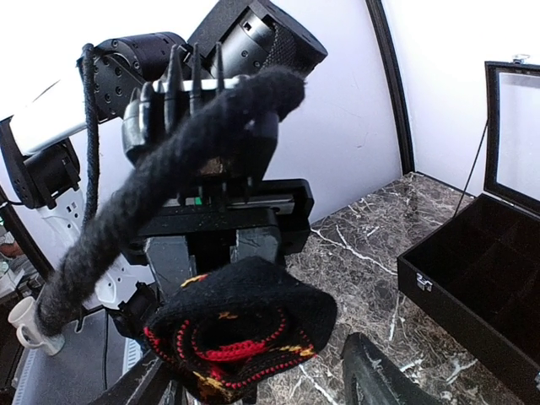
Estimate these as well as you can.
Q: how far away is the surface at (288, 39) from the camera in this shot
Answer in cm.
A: Approximately 13.2cm.
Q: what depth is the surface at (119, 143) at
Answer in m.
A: About 0.564m from the camera.
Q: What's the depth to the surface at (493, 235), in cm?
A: Looks like 38.5cm.
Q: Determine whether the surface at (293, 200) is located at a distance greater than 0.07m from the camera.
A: Yes.
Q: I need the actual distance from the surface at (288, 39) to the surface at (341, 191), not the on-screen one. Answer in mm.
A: 636mm
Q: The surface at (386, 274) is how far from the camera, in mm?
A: Close to 475mm.
